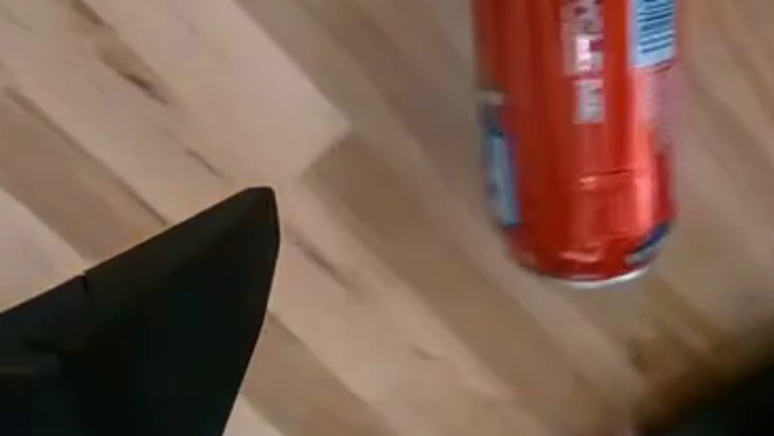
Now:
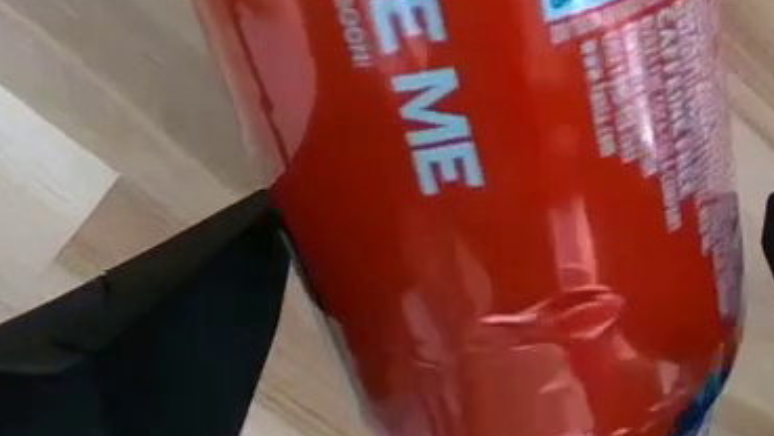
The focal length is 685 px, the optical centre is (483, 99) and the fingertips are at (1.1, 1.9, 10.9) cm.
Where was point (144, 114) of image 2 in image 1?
[379, 95]
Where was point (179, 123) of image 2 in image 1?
[396, 101]
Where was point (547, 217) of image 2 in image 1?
[627, 141]
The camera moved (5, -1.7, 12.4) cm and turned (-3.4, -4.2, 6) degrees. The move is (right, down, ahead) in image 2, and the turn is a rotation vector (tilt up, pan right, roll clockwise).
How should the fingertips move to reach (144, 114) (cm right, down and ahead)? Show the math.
Match in image 1: (379, 95)
Lens distortion: small
With the camera's turn undone = (379, 95) rotated by (3.4, 4.2, -6) degrees = (428, 63)
Parallax in x = 428 - 144 = 284 px
Pixels from centre = 428 - 483 = -55 px
Depth = (focal length × move right - pixels from centre × move ahead) / parallax = (685 × 5 - (-55) × 12.4) / 284 = (3425 - (-682)) / 284 = 4107 / 284 = 14.5 cm
Right of the camera = (x - centre x) × depth / focal length = (144 - 483) × 14.5 / 685 = -7.2 cm
Down from the camera = (y - centre y) × depth / focal length = (114 - 99) × 14.5 / 685 = 0.3 cm
Offset = (right, down, depth) - fingertips = (-7.2, 0.3, 14.5) - (1.1, 1.9, 10.9) = (-8.3, -1.6, 3.6) cm
Between the fingers? no
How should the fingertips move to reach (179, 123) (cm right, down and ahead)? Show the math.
Match in image 1: (396, 101)
Lens distortion: small
With the camera's turn undone = (396, 101) rotated by (3.4, 4.2, -6) degrees = (445, 67)
Parallax in x = 445 - 179 = 266 px
Pixels from centre = 445 - 483 = -38 px
Depth = (focal length × move right - pixels from centre × move ahead) / parallax = (685 × 5 - (-38) × 12.4) / 266 = (3425 - (-471.2)) / 266 = 3896.2 / 266 = 14.6 cm
Right of the camera = (x - centre x) × depth / focal length = (179 - 483) × 14.6 / 685 = -6.5 cm
Down from the camera = (y - centre y) × depth / focal length = (123 - 99) × 14.6 / 685 = 0.5 cm
Offset = (right, down, depth) - fingertips = (-6.5, 0.5, 14.6) - (1.1, 1.9, 10.9) = (-7.6, -1.4, 3.7) cm
Between the fingers? no
